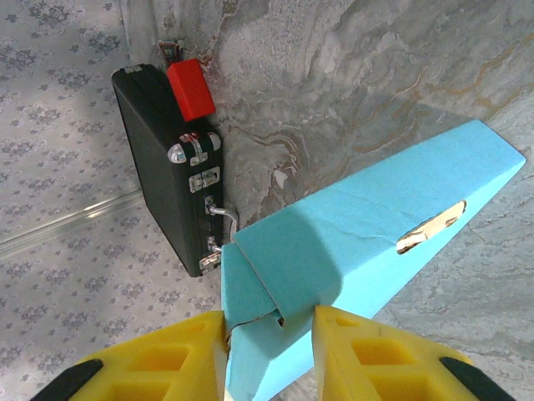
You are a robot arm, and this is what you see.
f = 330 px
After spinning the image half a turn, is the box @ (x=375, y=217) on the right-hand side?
no
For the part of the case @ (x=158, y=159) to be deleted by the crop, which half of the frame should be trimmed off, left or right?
left
